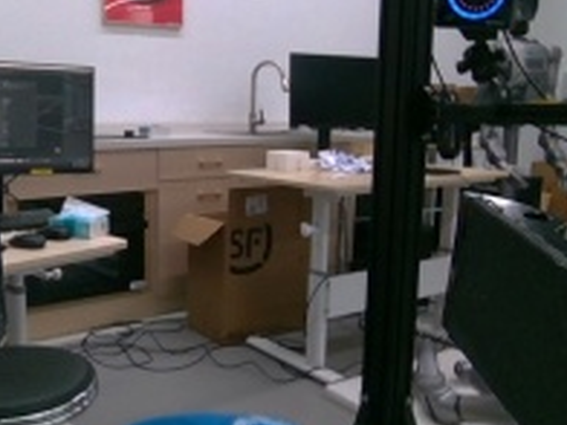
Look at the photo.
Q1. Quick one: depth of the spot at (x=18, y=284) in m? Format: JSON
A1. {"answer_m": 1.80}

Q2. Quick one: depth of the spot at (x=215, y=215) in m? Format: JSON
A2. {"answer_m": 2.76}

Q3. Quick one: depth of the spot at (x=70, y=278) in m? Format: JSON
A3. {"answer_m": 2.63}

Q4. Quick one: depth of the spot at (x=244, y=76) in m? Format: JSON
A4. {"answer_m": 3.75}

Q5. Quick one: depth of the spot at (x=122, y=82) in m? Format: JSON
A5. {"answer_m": 3.24}

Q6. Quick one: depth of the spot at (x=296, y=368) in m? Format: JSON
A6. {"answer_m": 2.41}

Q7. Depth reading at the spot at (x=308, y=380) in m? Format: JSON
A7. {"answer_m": 2.37}

